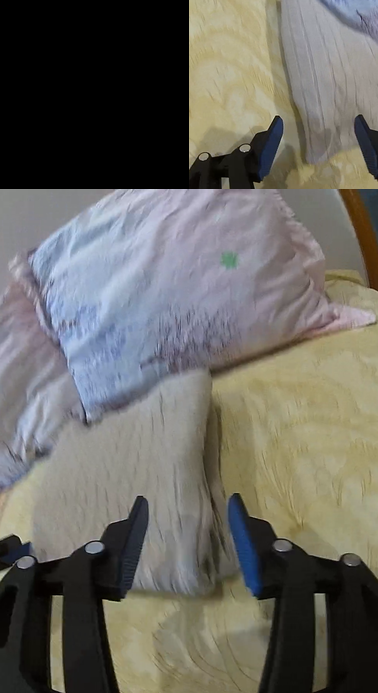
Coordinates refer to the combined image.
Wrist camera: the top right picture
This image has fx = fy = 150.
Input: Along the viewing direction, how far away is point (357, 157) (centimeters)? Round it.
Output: Around 19 cm
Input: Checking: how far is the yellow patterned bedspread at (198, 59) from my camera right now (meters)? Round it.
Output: Around 0.13 m
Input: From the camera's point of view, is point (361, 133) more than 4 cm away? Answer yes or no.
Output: Yes
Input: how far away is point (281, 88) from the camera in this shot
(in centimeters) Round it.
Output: Around 17 cm
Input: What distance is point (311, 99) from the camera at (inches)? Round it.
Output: Around 6 in
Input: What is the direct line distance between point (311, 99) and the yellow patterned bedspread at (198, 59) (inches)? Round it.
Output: Around 5 in
